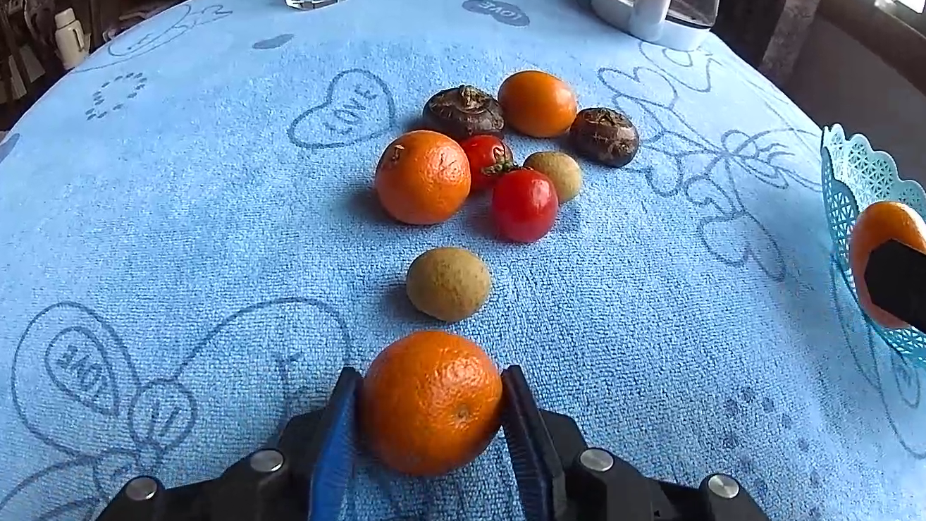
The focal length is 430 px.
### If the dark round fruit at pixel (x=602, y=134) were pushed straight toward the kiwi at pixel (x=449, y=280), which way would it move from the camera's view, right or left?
left

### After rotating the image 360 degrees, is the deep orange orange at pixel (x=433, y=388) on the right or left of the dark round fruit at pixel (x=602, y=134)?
left

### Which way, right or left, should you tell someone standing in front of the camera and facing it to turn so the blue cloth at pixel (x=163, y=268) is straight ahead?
right

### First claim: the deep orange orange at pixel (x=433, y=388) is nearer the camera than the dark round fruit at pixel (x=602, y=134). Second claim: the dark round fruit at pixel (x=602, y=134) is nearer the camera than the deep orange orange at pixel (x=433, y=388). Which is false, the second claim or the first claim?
the second claim

